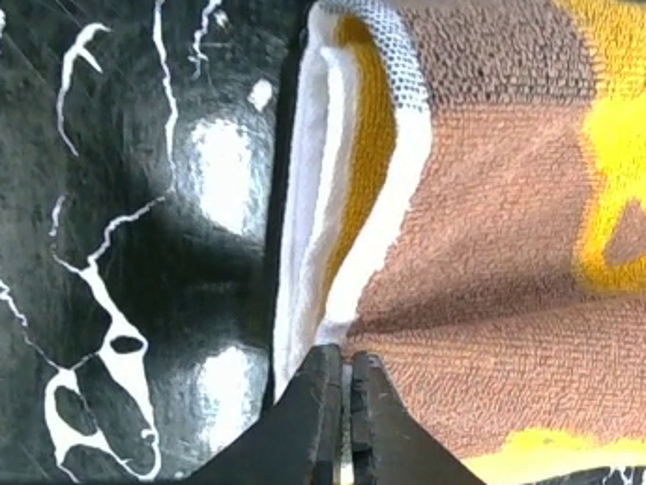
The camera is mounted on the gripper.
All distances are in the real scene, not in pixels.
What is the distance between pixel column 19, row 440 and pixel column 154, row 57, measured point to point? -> Around 9.3 cm, point to point.
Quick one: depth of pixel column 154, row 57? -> Close to 16.1 cm.
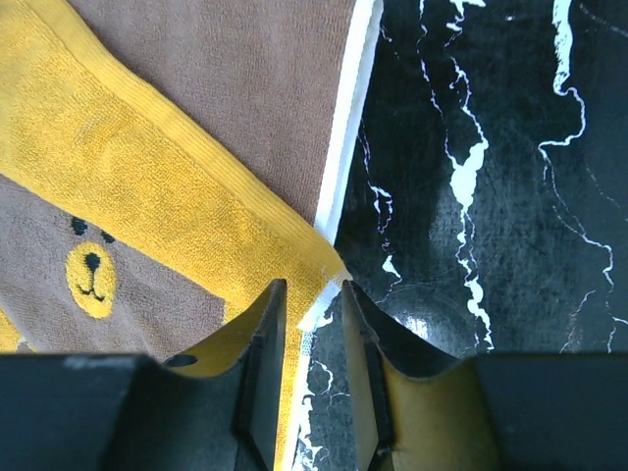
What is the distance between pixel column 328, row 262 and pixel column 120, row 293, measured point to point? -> Around 12.4 cm, point to point.
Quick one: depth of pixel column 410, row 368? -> Close to 6.8 cm.
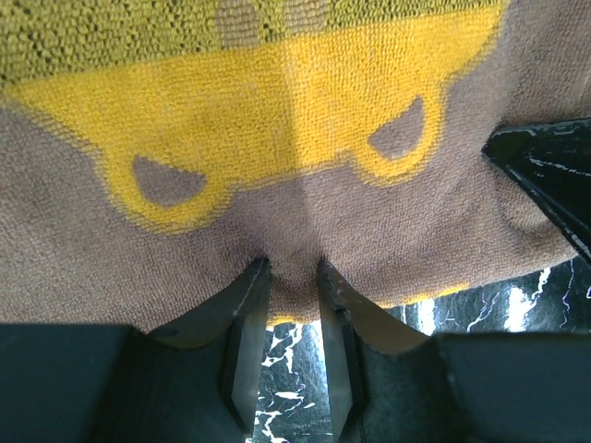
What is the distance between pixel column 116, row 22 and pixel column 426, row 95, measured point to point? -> Around 9.7 cm, point to point.
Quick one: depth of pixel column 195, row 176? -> Close to 11.7 cm.
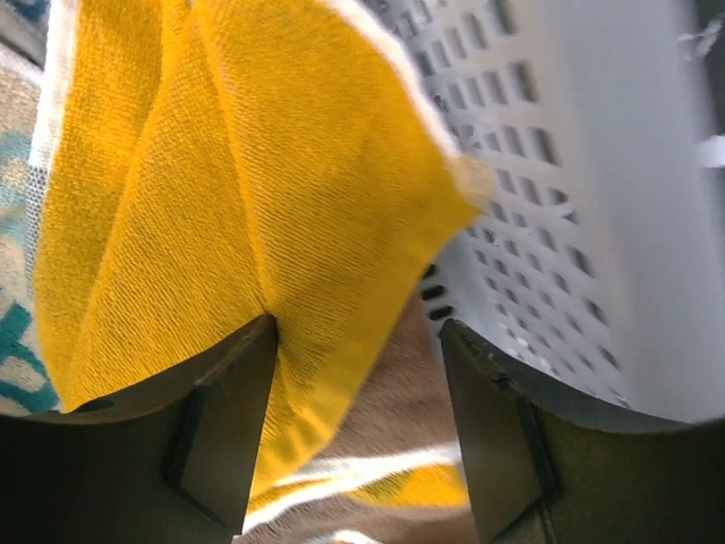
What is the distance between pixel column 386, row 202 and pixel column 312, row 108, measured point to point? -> Around 3.6 cm, point to point.
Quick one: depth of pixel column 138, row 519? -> Close to 6.5 cm.
